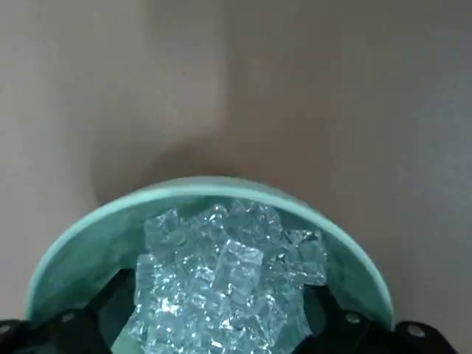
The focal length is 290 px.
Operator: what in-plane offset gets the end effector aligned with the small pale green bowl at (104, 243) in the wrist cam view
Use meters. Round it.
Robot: left 0.05 m / up 0.03 m
